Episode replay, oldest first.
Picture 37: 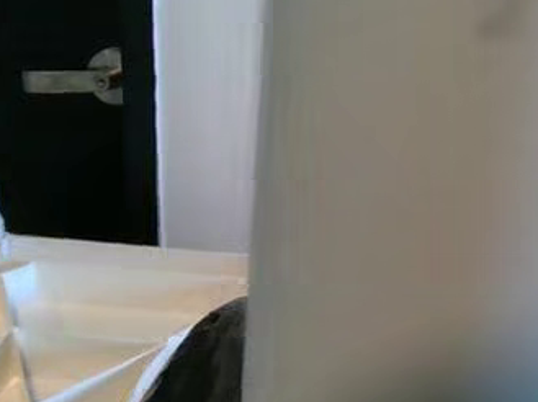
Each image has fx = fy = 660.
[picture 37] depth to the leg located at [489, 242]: 0.051 m.
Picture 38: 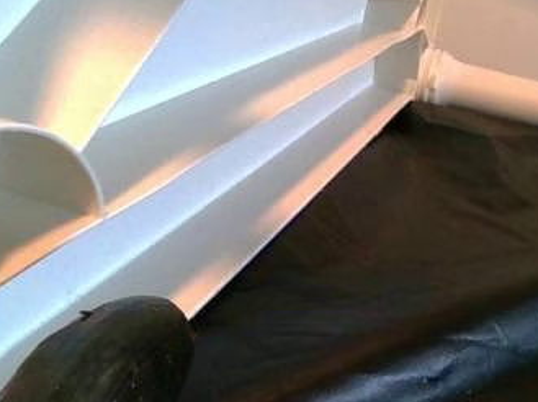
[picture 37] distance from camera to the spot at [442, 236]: 0.052 m.
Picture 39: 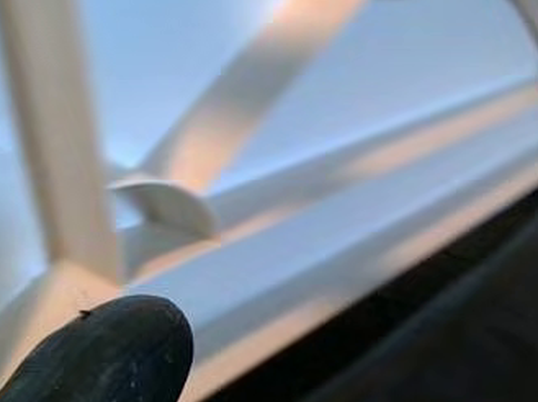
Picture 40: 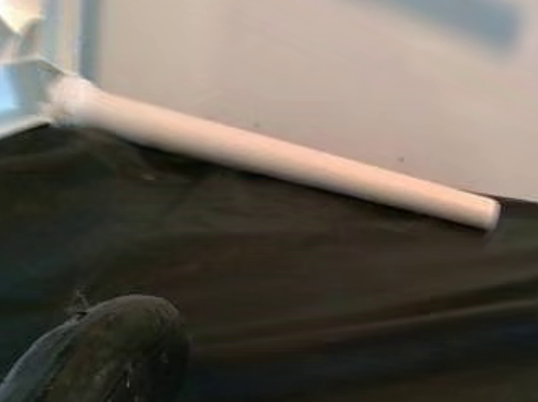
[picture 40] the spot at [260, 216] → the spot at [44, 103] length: 0.208 m.
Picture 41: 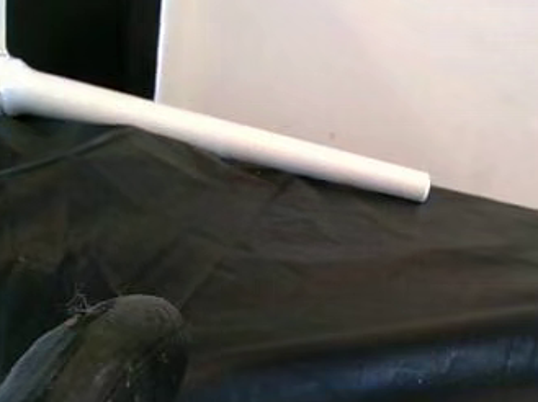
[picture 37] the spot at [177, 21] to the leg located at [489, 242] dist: 0.675 m.
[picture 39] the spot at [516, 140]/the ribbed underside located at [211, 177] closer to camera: The ribbed underside located at [211, 177].
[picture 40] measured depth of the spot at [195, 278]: 0.373 m.
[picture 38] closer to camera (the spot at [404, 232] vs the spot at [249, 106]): The spot at [249, 106].
